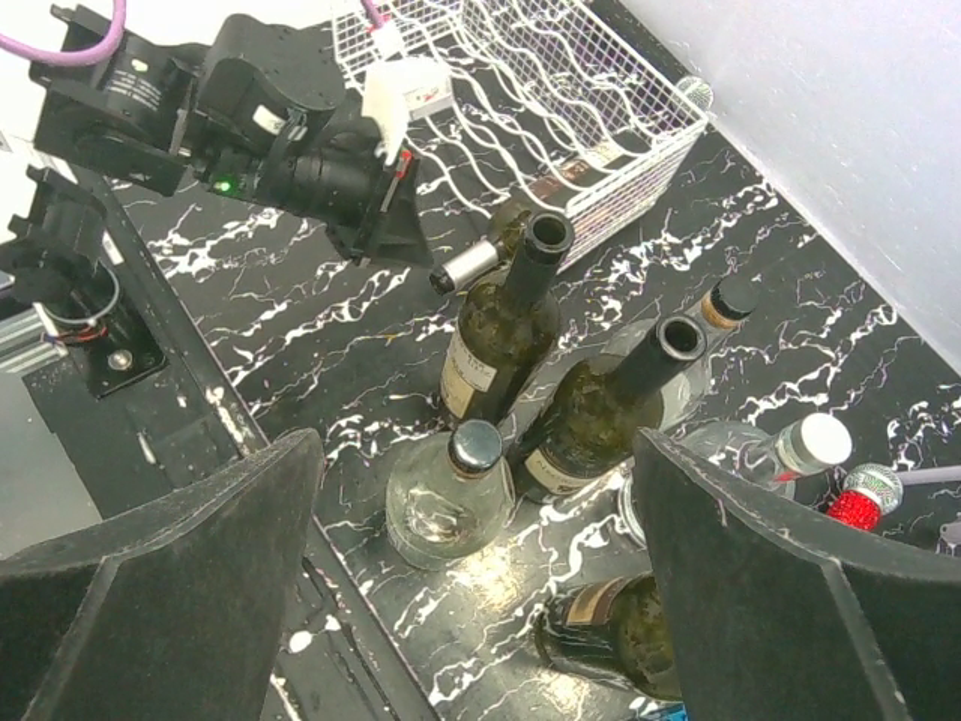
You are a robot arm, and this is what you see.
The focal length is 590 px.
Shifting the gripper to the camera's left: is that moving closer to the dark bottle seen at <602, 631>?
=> no
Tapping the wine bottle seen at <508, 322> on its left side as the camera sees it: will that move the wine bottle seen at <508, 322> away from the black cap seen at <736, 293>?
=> no
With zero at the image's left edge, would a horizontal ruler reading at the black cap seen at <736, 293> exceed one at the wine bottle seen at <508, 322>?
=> yes
